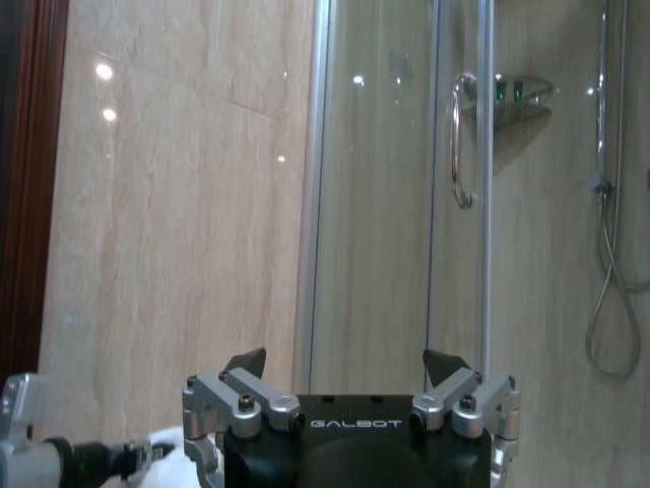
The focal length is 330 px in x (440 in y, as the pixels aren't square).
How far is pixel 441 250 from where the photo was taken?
548 mm

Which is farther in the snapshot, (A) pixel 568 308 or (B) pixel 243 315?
(A) pixel 568 308

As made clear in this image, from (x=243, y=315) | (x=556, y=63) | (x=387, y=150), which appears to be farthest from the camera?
(x=556, y=63)

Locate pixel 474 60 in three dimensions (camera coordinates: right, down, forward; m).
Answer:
(0.242, -0.237, 0.556)

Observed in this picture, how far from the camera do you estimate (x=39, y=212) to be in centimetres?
56.4

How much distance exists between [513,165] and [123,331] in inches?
53.89

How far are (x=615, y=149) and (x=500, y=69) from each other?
0.509 m

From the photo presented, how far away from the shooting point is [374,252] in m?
0.678

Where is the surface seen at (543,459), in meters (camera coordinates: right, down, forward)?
(0.728, 0.544, 1.124)

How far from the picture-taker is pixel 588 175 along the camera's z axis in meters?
1.097

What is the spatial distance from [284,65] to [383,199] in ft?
1.322

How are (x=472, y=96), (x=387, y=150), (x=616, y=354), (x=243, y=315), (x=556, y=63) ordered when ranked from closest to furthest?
(x=472, y=96) → (x=387, y=150) → (x=243, y=315) → (x=616, y=354) → (x=556, y=63)

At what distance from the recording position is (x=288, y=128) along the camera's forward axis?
33.63 inches

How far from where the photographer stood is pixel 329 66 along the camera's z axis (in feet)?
2.875

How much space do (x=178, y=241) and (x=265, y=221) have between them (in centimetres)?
20.4

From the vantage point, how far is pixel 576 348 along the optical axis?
107.7 centimetres

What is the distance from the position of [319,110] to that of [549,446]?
112.2 centimetres

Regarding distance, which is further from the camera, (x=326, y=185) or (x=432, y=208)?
(x=326, y=185)

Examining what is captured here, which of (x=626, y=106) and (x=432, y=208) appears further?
(x=626, y=106)

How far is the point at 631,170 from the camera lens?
101.5cm

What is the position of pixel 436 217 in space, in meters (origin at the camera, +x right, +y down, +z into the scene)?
(0.177, -0.039, 0.556)

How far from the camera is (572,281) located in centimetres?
110.7

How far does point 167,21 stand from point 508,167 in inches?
49.04
